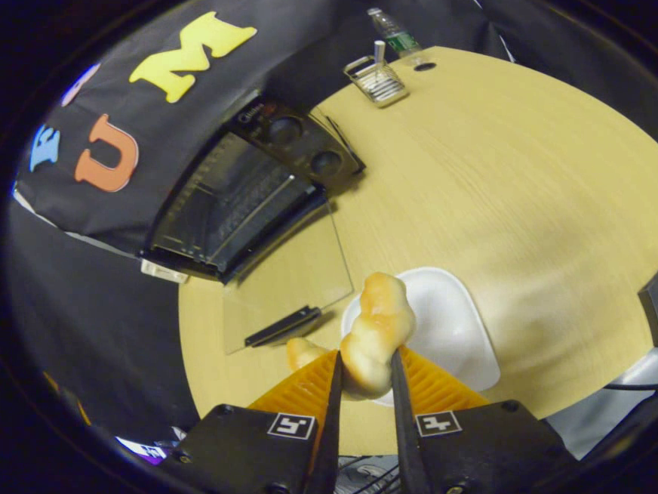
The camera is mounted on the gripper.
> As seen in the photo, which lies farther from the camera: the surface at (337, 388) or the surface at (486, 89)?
The surface at (486, 89)
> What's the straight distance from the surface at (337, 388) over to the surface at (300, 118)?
27.2 centimeters
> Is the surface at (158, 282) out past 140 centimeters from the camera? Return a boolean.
False
